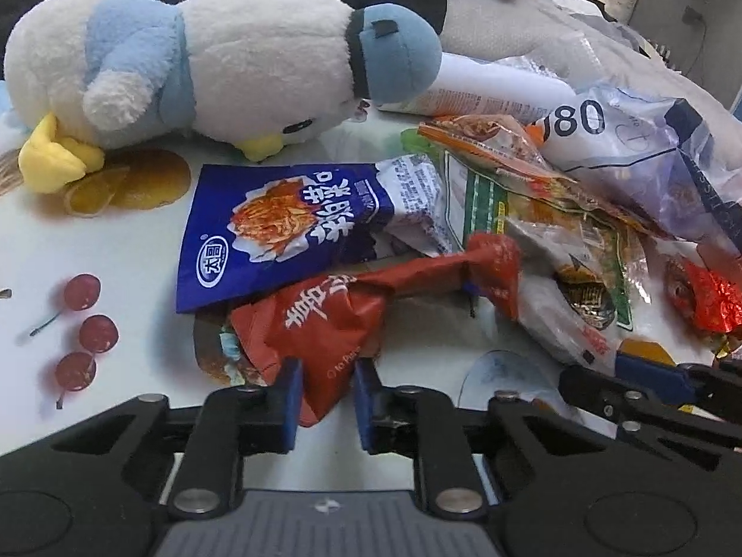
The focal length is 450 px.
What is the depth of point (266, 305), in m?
0.184
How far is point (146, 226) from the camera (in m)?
0.221
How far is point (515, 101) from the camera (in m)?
0.344
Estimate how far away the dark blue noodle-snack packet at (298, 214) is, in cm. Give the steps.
Real size ≈ 13.5 cm
Endpoints: (182, 241), (440, 183)
Apparent size = √((440 − 182)² + (241 − 183)²) = 264 px
Distance from the camera = focal length × real size / apparent size = 450 × 13.5 / 264 = 23.0 cm
